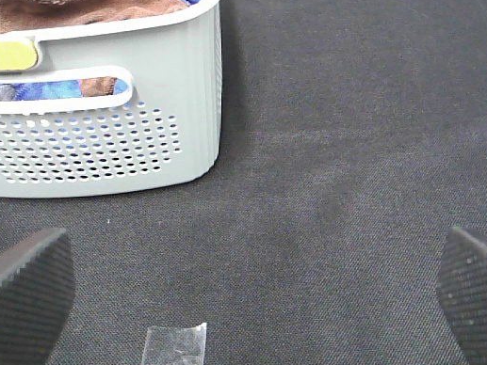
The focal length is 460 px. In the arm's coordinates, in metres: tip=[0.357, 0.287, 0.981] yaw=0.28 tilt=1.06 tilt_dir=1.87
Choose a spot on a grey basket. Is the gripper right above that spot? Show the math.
Grey basket: pixel (179, 103)
Spot straight below the gripper: below the picture
Gap right in the picture ~ -0.061 m
Gap up in the picture ~ 0.194 m
Picture right, in the arm's axes = (cos(yaw), sin(yaw)) = (cos(0.28), sin(0.28)) = (0.961, 0.276)
Picture up, in the arm's axes = (-sin(yaw), cos(yaw)) = (-0.276, 0.961)
Move = gap right * picture right + gap up * picture up = -0.061 * (0.961, 0.276) + 0.194 * (-0.276, 0.961) = (-0.112, 0.170) m
Goal = tip + move = (0.357, 0.287) + (-0.112, 0.170) = (0.245, 0.457) m
Length of the move = sqrt((-0.112)**2 + 0.170**2) = 0.204 m
Lined up (within 0.02 m)? 0.204 >= 0.02, so no
